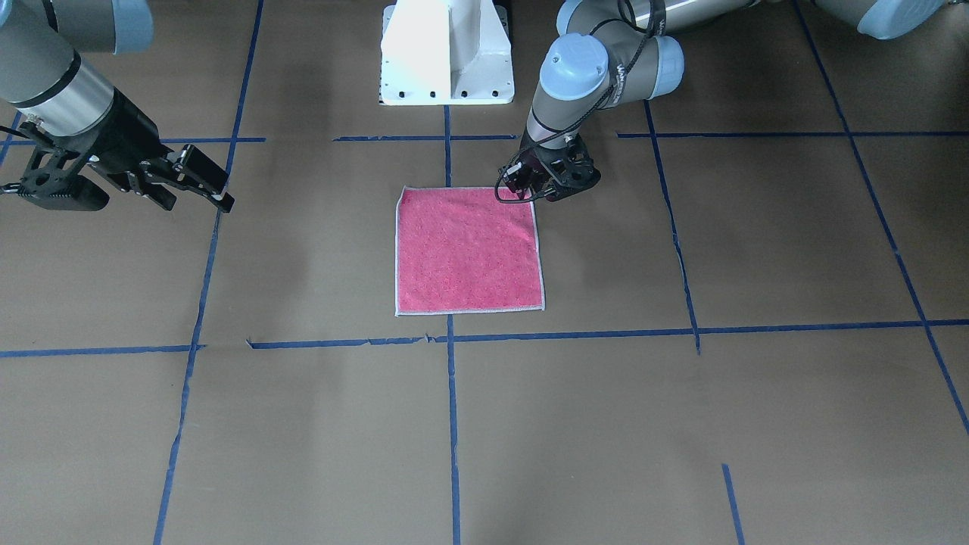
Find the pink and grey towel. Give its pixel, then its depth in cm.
(458, 250), 89.4 cm
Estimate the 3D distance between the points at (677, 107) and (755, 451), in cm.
66.6
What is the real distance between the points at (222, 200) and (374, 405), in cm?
35.9
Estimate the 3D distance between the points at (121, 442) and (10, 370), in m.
0.212
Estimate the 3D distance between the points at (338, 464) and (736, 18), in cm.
121.6
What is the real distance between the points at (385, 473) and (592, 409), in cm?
32.1
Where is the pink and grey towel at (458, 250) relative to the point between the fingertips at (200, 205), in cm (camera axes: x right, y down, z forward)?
31.7, 4.5, 22.7
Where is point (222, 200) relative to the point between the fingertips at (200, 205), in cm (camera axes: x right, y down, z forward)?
4.8, -0.1, -3.7
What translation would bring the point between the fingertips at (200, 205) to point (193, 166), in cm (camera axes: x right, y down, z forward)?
4.7, -2.8, -9.9
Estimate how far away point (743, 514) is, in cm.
74.7
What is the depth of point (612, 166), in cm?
98.7
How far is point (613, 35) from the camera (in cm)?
70.0
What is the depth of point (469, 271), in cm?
88.0
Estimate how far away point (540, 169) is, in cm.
80.2
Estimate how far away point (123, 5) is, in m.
0.573
